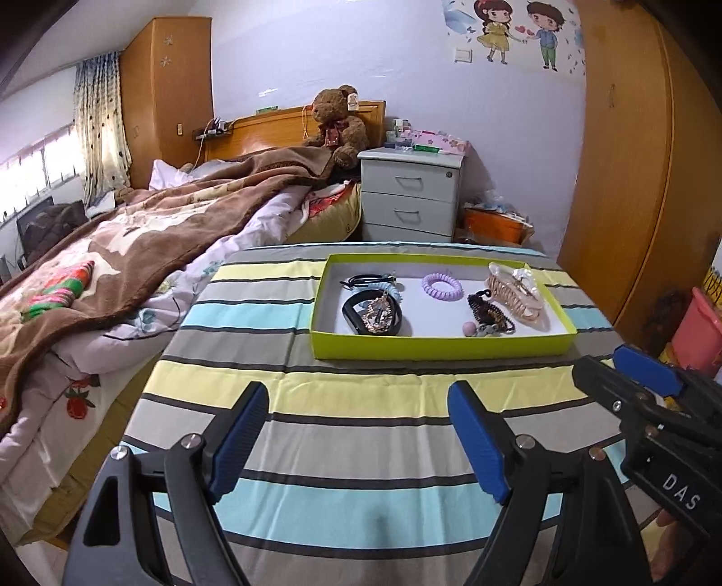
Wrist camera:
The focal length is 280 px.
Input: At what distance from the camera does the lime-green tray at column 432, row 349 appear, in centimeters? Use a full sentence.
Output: The camera is separated from the lime-green tray at column 432, row 349 by 23.8 cm.
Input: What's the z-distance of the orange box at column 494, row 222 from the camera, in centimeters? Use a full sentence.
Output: From where the picture was taken, the orange box at column 494, row 222 is about 112.9 cm away.
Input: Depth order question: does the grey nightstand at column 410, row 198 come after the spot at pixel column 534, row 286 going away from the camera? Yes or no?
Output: Yes
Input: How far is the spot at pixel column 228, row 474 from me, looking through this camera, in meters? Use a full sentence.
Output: The range from the camera to the spot at pixel column 228, row 474 is 0.067 m.
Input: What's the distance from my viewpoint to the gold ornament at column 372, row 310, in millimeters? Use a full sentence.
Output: The range from the camera to the gold ornament at column 372, row 310 is 276 mm.
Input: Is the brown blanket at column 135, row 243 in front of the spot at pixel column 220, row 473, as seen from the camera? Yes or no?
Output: No
